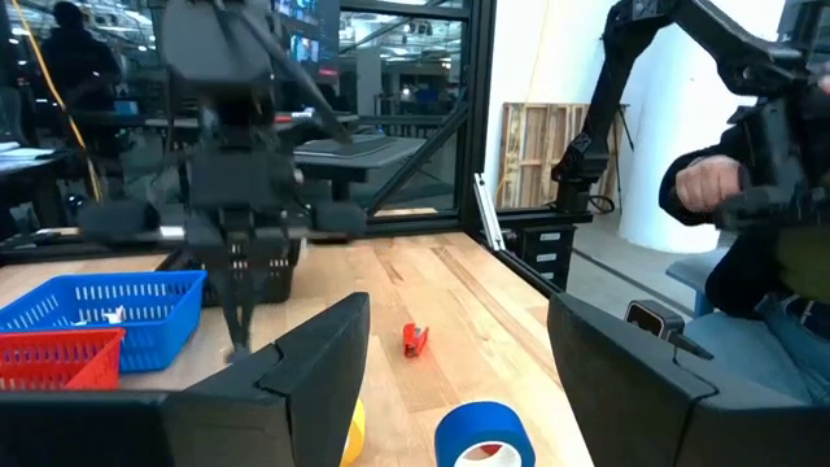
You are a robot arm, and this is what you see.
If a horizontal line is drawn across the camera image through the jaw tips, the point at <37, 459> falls below it.
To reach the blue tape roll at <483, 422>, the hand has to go right.
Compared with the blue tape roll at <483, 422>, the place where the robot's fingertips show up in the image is higher.
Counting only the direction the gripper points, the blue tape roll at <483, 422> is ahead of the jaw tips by 0.11 meters.
